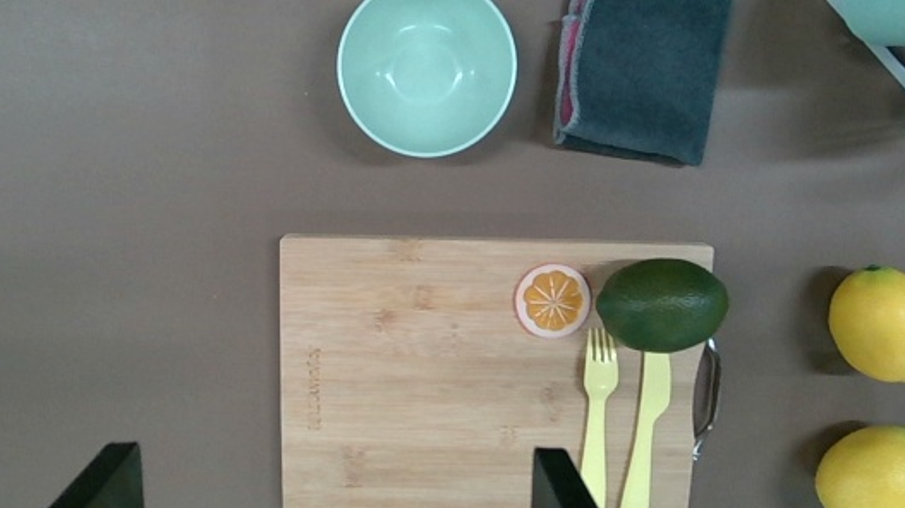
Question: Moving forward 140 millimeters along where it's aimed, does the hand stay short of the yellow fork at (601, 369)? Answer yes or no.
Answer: Yes.

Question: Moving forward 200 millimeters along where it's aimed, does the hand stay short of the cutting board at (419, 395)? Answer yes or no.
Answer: Yes.

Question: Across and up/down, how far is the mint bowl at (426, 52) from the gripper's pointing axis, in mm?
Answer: Right 43 millimeters, up 145 millimeters.

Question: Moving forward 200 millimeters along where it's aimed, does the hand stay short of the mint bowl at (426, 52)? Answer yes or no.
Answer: Yes.

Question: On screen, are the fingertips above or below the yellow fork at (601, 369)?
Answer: Below.

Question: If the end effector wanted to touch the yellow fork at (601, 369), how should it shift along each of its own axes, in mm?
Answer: Right 178 millimeters, down 93 millimeters, forward 334 millimeters.

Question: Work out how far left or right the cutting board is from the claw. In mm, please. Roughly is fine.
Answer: Right 40 millimeters.

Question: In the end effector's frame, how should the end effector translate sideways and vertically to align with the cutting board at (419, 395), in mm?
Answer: Right 40 millimeters, down 117 millimeters.

